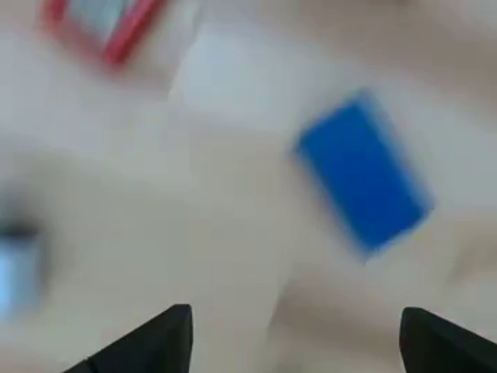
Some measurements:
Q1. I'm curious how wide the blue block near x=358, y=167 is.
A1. 3.4 cm

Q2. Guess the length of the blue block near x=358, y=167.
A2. 5.9 cm

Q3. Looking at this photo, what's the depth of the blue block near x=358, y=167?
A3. 19.0 cm

